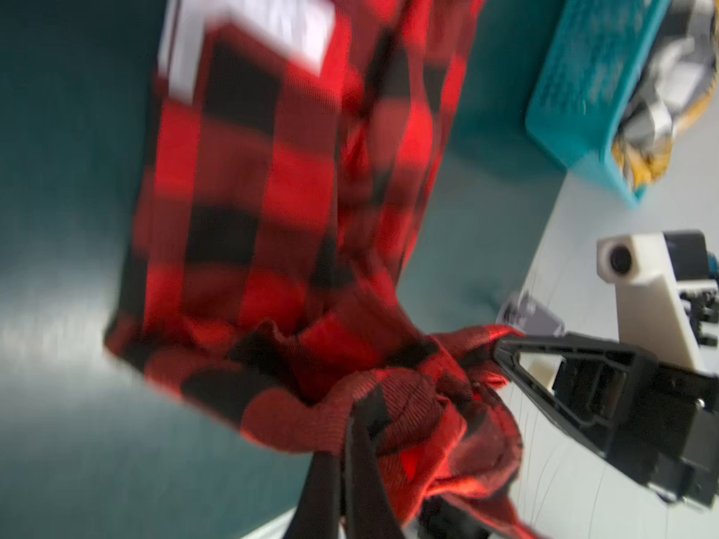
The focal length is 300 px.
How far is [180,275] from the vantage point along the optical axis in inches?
6.60

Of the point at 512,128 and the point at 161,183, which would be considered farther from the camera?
the point at 512,128

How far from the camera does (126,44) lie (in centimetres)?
12.9

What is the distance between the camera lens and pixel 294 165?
18.1cm

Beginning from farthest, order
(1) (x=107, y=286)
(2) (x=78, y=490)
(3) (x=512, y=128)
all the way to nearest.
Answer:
(3) (x=512, y=128) → (2) (x=78, y=490) → (1) (x=107, y=286)

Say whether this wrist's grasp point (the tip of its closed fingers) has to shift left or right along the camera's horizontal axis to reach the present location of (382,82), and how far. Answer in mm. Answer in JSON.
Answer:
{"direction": "right", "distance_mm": 22}

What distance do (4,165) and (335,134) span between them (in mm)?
158

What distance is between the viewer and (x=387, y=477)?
4.07 inches

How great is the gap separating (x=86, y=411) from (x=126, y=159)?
0.463 feet

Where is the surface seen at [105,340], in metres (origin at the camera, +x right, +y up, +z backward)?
(-0.145, -0.038, -0.164)

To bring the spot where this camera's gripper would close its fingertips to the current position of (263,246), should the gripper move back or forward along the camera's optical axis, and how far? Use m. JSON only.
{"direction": "forward", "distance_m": 0.092}

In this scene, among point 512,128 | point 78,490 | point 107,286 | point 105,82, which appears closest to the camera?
point 105,82

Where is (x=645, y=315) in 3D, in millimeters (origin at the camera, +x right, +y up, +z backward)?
(196, -30, -222)

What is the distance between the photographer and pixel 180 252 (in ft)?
0.541

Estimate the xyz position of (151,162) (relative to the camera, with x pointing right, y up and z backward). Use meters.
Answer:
(-0.108, 0.052, -0.149)

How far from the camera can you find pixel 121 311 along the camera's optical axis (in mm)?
164

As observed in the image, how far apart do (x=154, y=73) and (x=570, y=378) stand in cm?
30.9

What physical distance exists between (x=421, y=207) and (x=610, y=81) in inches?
8.70

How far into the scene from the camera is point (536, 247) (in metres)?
0.586

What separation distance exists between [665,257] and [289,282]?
25.1cm

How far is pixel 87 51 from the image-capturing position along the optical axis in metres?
0.122

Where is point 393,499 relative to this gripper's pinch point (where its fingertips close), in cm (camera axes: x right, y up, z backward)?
(1.8, -2.1, -0.6)

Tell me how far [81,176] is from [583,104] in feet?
1.421

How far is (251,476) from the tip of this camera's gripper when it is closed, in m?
0.253

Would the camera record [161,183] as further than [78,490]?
No

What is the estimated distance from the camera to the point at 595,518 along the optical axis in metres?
0.574
